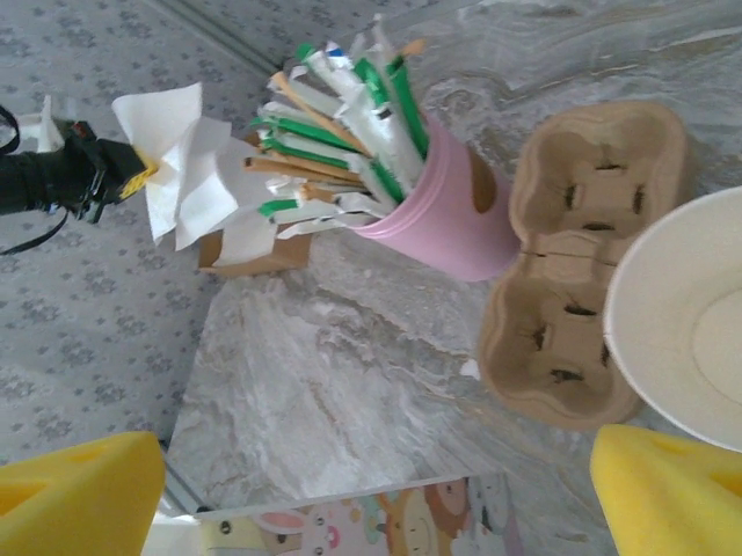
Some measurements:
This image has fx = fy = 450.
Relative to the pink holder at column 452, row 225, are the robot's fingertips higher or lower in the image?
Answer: lower
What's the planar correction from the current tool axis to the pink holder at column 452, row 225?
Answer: right: 6.1 centimetres / down: 3.8 centimetres
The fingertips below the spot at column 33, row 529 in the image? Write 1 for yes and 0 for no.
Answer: 0
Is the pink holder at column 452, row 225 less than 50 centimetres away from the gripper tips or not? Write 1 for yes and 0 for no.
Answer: 1
